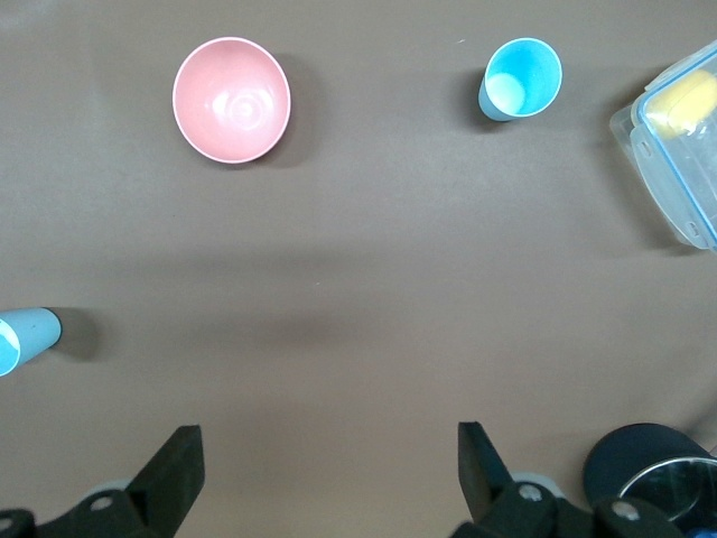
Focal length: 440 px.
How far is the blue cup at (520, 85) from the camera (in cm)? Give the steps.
Real size ≈ 8.7 cm
Edges: (520, 38), (520, 117)
Apparent size = 117 - 38 = 79 px
Distance from the camera = focal length × real size / apparent size = 440 × 8.7 / 79 = 48.5 cm
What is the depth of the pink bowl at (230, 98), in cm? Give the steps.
Real size ≈ 13.2 cm
Edges: (188, 57), (275, 144)
Apparent size = √((275 - 188)² + (144 - 57)²) = 123 px
Distance from the camera = focal length × real size / apparent size = 440 × 13.2 / 123 = 47.2 cm
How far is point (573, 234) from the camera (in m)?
0.535
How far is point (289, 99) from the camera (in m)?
0.486
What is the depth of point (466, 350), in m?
0.565
